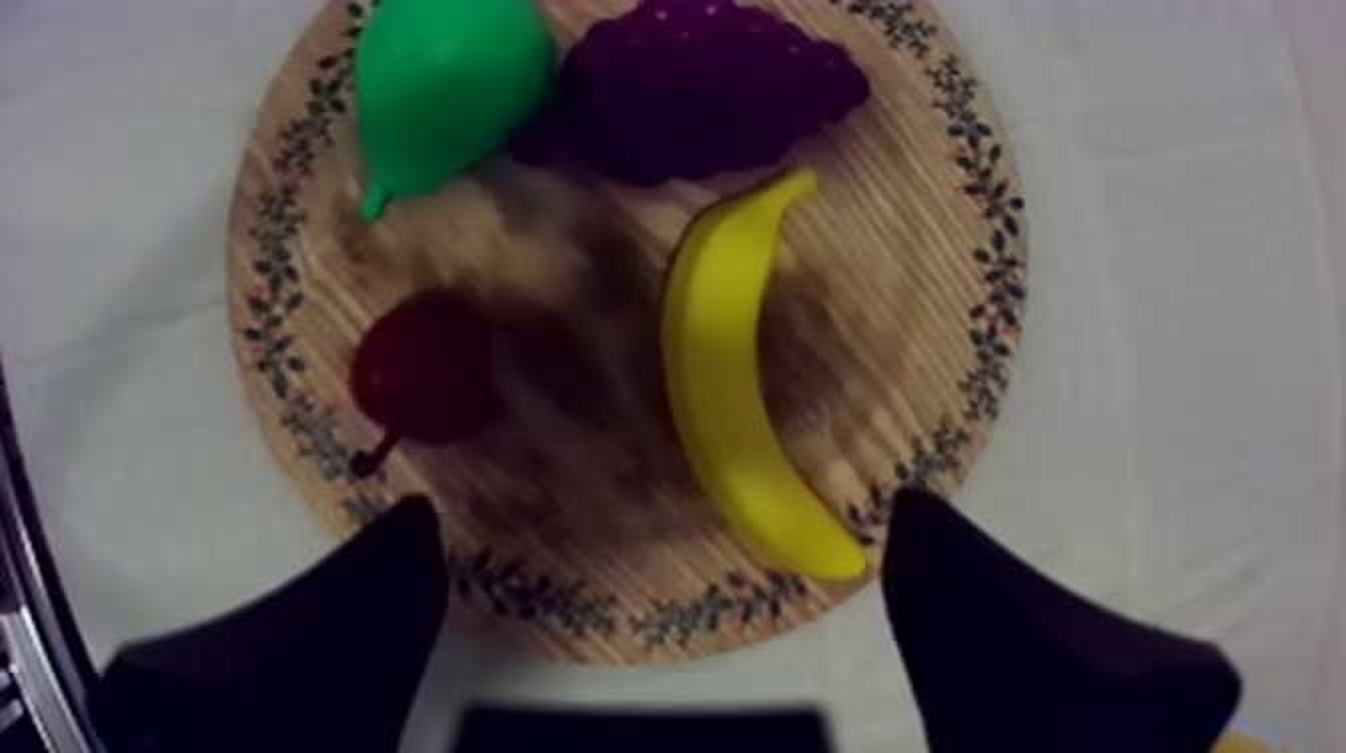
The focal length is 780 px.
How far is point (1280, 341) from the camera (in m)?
0.337
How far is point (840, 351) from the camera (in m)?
0.290
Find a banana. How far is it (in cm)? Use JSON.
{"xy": [788, 527], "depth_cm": 25.7}
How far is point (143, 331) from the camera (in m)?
0.245
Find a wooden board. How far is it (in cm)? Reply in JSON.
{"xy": [599, 565], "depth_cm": 27.9}
